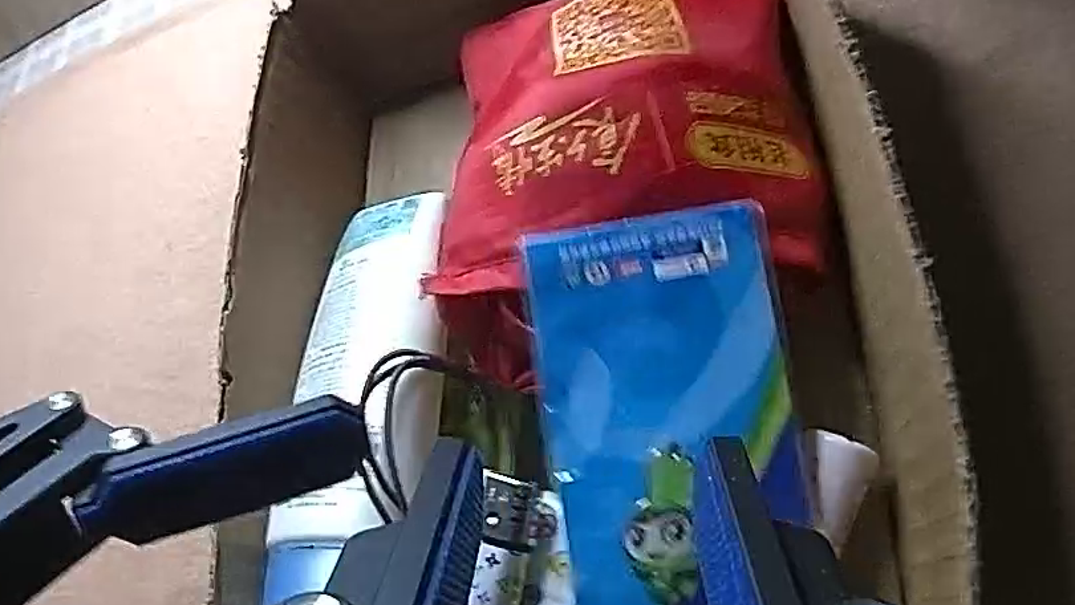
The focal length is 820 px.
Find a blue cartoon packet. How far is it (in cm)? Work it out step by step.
Pixel: (658, 377)
Edges: (551, 472), (800, 430)
Size in the image = √((800 - 551)² + (472 - 430)²) = 253 px
Actual size ≈ 5.5 cm
Distance = focal length × actual size / size in the image = 820 × 5.5 / 253 = 17.8 cm
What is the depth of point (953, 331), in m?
0.208
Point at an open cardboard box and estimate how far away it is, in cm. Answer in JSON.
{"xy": [263, 179], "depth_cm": 23.6}
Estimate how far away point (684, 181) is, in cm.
19.7
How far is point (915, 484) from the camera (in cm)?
16.6
